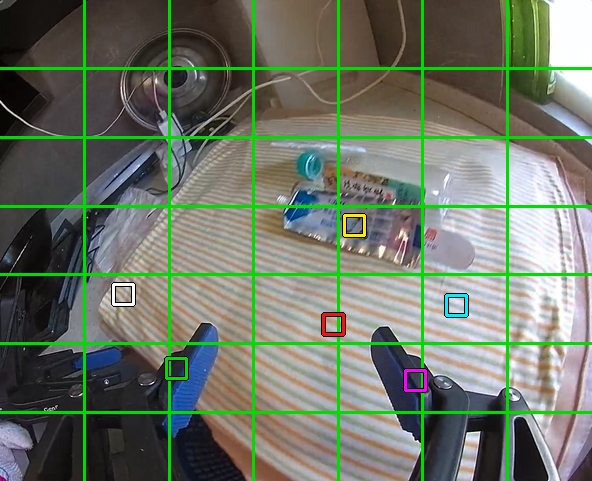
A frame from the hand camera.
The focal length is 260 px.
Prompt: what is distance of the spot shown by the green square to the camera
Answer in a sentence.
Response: Seen from the camera, the spot shown by the green square lies at a depth of 7.4 centimetres.

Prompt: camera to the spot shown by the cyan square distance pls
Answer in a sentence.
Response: Along the camera's viewing axis, the spot shown by the cyan square is 18.2 centimetres out.

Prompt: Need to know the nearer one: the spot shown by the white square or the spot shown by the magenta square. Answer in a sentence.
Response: When the spot shown by the white square and the spot shown by the magenta square are compared by distance to the camera, the closer is the spot shown by the magenta square.

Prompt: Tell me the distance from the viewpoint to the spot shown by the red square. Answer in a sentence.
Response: The camera's distance to the spot shown by the red square comes out to 20.6 centimetres.

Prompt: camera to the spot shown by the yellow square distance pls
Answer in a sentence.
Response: The distance between the lens and the spot shown by the yellow square is 25.7 centimetres.

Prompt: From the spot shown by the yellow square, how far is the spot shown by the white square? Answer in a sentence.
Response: Measured point to point, the spot shown by the yellow square and the spot shown by the white square are 32.3 centimetres apart.

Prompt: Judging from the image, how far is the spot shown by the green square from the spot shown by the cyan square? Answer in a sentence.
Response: The real-world distance between the spot shown by the green square and the spot shown by the cyan square is approximately 20.3 centimetres.

